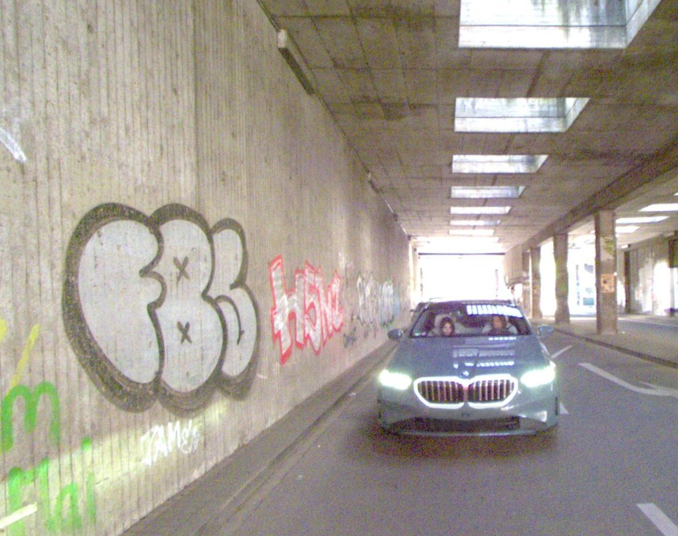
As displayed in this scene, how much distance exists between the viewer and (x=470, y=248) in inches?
1578

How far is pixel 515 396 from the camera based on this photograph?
15.3ft

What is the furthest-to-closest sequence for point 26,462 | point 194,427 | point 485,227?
point 485,227 > point 194,427 > point 26,462

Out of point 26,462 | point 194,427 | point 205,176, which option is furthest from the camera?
point 205,176

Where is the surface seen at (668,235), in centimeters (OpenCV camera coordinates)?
(1927, -202, 2816)

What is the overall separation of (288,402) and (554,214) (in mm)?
16599

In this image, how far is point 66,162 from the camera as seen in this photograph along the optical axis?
349cm

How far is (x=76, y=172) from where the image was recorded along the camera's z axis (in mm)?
3575

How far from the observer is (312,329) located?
8.55 m

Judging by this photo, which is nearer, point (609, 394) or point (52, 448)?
point (52, 448)

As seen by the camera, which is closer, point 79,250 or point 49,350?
point 49,350

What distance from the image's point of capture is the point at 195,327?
15.9 ft

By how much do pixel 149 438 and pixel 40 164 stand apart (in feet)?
6.23

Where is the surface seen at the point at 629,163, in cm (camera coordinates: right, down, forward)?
(716, -260, 1217)

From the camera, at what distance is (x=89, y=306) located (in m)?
3.59

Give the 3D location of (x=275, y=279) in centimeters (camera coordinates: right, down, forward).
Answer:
(-70, 15, 690)

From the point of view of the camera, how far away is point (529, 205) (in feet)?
61.4

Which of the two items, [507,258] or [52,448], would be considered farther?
[507,258]

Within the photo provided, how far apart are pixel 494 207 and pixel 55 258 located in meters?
17.7

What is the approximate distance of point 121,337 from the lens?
3.87m

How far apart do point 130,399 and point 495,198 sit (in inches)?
628

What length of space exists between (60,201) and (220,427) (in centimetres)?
260

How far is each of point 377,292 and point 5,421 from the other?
44.2 feet
